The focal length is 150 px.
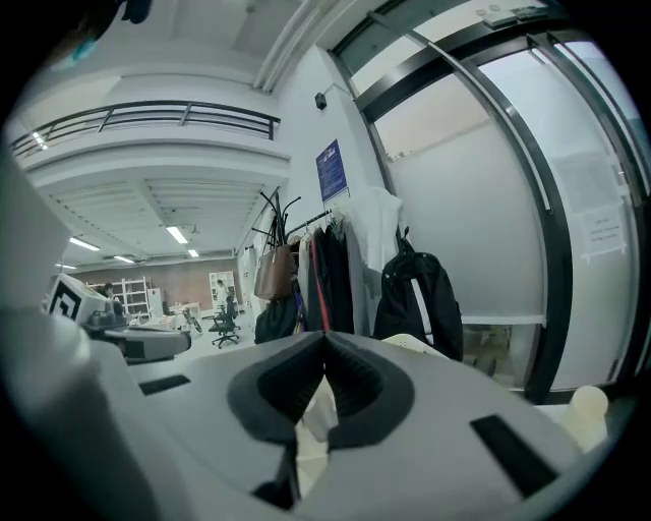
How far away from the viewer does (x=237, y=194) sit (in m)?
2.306

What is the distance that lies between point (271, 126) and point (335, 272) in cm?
257.9

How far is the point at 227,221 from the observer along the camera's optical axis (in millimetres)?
3133

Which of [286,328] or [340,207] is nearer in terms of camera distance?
[286,328]

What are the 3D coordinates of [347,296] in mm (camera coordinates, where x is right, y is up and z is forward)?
(111, -184, 719)

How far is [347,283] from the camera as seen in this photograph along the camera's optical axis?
734 millimetres

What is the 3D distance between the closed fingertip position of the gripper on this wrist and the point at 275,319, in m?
0.795

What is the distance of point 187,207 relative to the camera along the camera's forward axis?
2.133 metres

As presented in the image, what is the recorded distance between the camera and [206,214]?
8.446 feet

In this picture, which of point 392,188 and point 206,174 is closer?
point 392,188

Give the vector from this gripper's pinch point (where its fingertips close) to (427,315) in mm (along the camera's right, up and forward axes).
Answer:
(384, -157, 372)

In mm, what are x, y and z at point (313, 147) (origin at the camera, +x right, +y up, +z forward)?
(-100, 1076, 1294)

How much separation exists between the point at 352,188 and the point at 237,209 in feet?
8.747

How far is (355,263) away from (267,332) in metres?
0.645

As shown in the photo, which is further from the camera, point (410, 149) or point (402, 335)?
point (410, 149)

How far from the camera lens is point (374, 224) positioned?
27.96 inches

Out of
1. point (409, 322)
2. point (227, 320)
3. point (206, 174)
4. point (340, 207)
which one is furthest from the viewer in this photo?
point (227, 320)

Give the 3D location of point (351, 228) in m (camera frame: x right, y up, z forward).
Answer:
(0.126, 0.139, 0.699)

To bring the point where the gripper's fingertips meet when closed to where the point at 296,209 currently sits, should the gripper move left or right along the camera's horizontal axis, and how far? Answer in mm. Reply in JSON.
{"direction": "left", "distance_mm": 293}

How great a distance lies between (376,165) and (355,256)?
2.773 feet

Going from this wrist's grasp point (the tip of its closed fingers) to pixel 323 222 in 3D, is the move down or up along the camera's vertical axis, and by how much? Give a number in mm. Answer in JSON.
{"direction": "up", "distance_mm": 298}

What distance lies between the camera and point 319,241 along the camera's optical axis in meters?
0.816

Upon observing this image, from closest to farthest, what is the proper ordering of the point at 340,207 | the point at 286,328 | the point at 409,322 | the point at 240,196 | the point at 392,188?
the point at 409,322 < the point at 286,328 < the point at 340,207 < the point at 392,188 < the point at 240,196

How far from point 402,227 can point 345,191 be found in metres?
0.548

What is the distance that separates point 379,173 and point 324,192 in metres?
0.461

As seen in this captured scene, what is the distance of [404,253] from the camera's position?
0.633 metres

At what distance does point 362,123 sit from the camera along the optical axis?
1.079m
